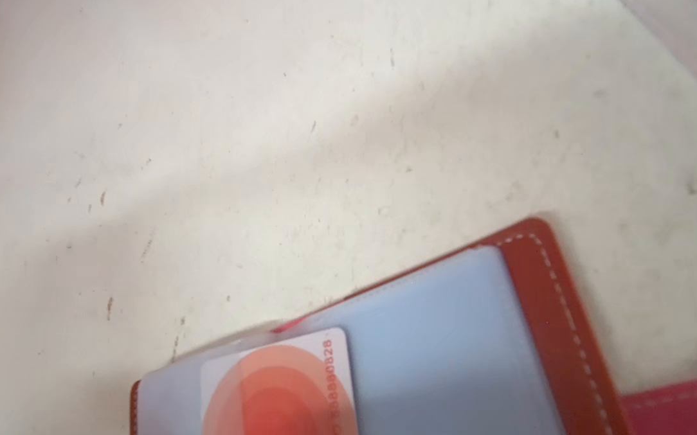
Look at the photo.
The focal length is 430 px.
**Tell me the distance from the viewpoint to pixel <357, 81>. Use metres. No need to be exact. Leave out the unit.**
0.16

**which is nearer, pixel <250, 213> or pixel <436, 390>**
pixel <436, 390>

**Camera distance of pixel <274, 411> (metres)? No need to be exact. Leave out the unit.**
0.12

